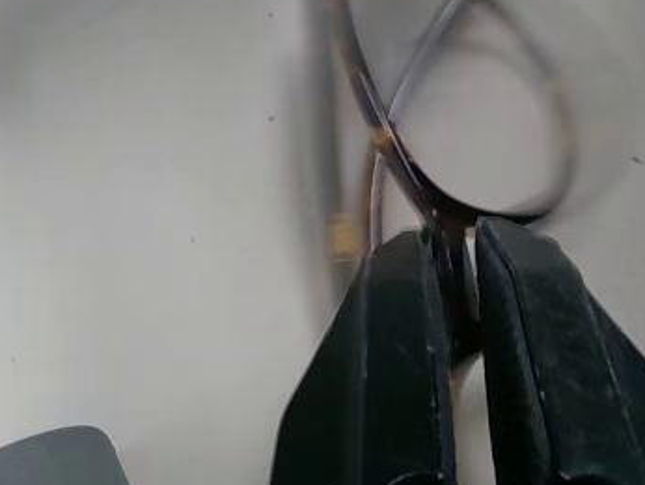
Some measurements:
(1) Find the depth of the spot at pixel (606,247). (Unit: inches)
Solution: About 4.6in.
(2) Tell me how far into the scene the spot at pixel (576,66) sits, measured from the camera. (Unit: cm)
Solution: About 12.8cm from the camera.
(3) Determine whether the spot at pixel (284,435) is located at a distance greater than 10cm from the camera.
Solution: no
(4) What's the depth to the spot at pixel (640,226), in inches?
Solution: The camera is 4.6in from the spot at pixel (640,226).
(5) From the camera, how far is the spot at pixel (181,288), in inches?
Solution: Around 5.4in.
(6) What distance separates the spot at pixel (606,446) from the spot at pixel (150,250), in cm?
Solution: Approximately 9.9cm.
